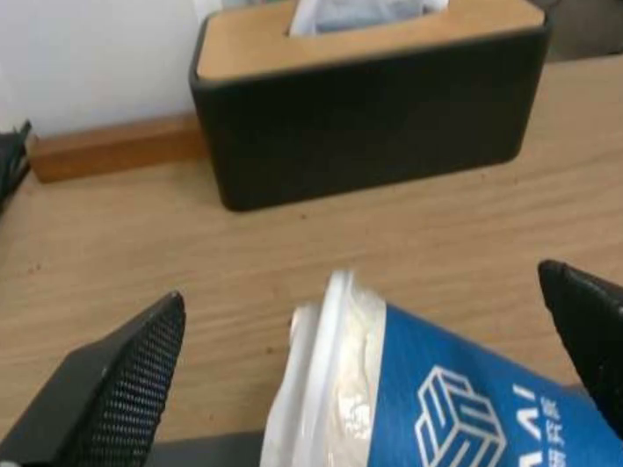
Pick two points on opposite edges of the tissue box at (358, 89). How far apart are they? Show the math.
True size ~ 24.1 cm
Opposite edges: (198, 117), (544, 57)
Size in the image = sqrt((544 - 198)**2 + (117 - 57)**2) = 351 px
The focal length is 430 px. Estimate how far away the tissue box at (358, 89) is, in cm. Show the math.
Distance = focal length * true size / size in the image = 430 * 24.1 / 351 = 29.5 cm
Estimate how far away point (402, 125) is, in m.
0.31
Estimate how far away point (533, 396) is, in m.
0.15
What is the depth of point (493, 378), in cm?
15.3
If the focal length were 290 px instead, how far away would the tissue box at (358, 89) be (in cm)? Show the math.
Distance = focal length * true size / size in the image = 290 * 24.1 / 351 = 19.9 cm
